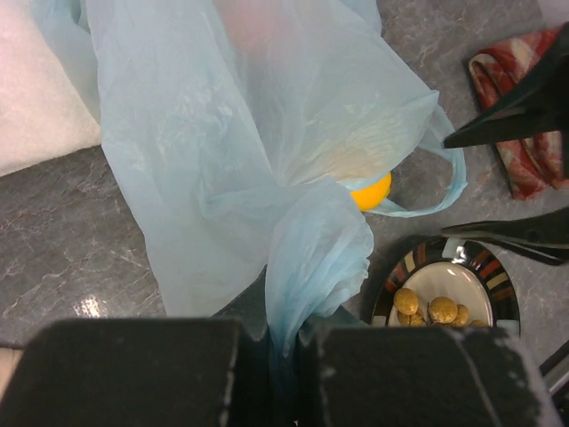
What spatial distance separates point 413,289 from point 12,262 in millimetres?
382

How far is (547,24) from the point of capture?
1.730ft

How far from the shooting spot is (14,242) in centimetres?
27.4

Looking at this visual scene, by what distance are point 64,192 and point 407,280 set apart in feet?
1.141

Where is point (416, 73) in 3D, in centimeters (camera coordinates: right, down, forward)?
(15.8, -17.6, 43.1)

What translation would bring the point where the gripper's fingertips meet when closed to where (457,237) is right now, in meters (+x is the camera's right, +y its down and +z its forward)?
(0.131, -0.001, 0.118)

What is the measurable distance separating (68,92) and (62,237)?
116 millimetres

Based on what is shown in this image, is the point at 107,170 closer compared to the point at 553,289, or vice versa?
the point at 107,170

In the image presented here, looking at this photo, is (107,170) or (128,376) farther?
(107,170)

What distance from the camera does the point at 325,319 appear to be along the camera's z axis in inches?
3.23

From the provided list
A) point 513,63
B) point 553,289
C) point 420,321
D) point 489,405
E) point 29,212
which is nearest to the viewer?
point 489,405

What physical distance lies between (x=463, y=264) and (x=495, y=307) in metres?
0.075

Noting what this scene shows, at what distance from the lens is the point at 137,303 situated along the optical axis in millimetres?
304

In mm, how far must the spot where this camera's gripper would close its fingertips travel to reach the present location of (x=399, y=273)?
262

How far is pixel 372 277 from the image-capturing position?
15.35 inches

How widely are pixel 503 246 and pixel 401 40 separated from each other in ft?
0.961

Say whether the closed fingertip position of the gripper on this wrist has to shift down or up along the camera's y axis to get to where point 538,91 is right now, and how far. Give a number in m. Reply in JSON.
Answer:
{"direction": "up", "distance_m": 0.095}

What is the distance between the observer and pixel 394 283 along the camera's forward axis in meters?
0.374

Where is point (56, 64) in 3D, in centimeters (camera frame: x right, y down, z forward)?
(-17.2, -11.1, 25.4)

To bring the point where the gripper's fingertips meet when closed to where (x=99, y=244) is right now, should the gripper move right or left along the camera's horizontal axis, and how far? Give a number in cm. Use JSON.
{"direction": "left", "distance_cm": 16.1}

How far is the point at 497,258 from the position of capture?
0.422 metres

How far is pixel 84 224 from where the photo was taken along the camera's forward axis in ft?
0.960

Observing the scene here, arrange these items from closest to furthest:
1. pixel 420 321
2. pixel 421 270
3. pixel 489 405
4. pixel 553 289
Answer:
1. pixel 489 405
2. pixel 420 321
3. pixel 421 270
4. pixel 553 289

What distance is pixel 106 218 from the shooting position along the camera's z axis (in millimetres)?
299

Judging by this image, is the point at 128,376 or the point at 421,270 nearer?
the point at 128,376

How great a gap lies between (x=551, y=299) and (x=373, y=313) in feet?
1.051

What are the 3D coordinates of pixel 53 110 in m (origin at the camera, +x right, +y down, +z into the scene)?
(-0.175, -0.077, 0.256)
